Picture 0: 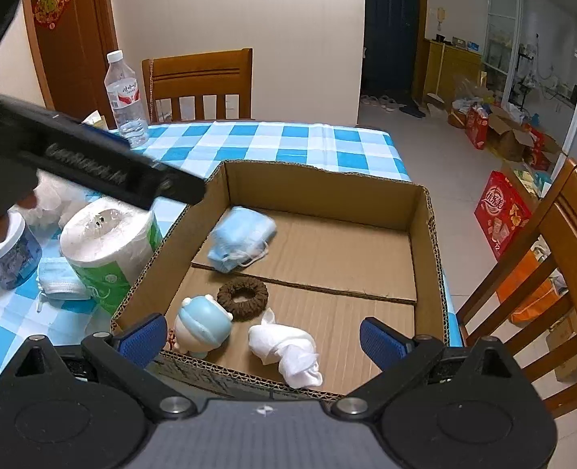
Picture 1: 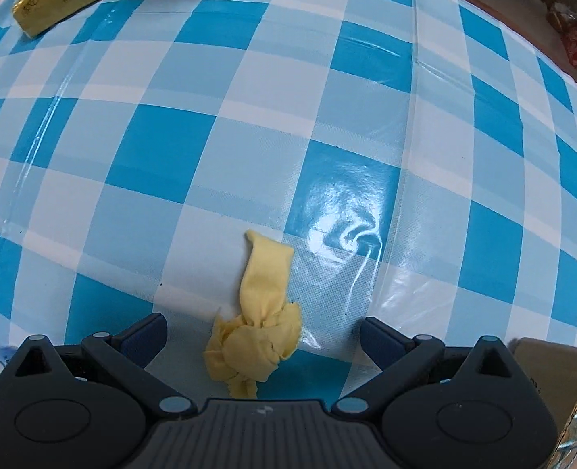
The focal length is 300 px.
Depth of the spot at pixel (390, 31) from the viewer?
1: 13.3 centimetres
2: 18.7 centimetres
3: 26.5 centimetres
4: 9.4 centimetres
2
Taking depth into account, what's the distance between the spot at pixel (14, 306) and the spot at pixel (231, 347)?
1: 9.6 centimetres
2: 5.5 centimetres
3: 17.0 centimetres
3
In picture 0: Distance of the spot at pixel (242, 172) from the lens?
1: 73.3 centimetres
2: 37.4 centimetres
2
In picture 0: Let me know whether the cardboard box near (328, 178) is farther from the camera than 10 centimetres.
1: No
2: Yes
2
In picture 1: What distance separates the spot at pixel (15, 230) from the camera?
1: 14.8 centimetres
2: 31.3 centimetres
1
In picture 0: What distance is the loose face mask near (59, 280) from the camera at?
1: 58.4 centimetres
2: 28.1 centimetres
2
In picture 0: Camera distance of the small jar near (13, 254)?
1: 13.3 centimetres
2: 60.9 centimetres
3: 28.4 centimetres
3
